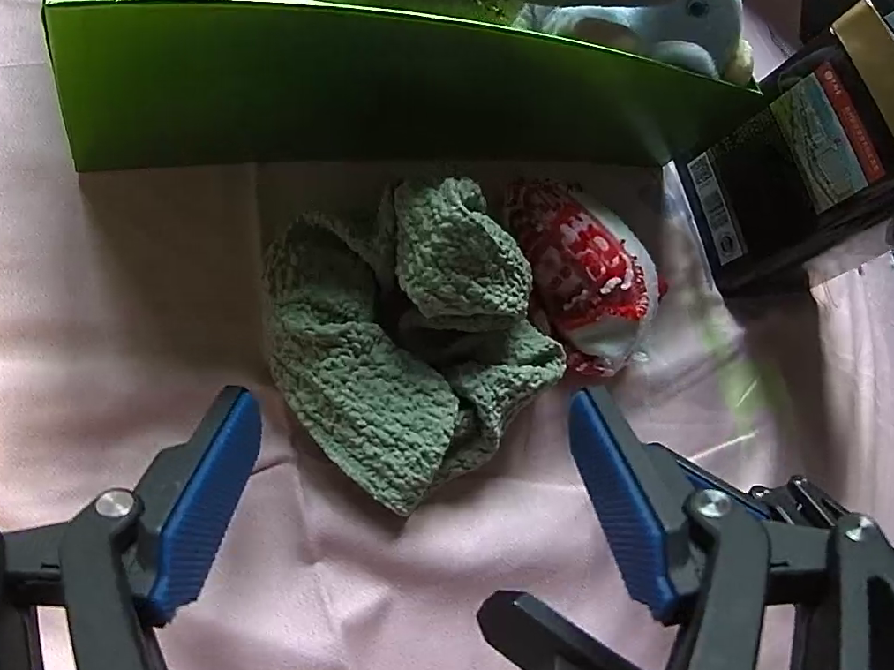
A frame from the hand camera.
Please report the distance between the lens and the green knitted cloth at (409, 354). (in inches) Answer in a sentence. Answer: Measured from the camera, the green knitted cloth at (409, 354) is 5.8 inches away.
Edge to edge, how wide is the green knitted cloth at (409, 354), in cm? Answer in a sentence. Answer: In reality, the green knitted cloth at (409, 354) is 7.4 centimeters wide.
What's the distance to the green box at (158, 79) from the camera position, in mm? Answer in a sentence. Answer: The camera is separated from the green box at (158, 79) by 117 millimeters.
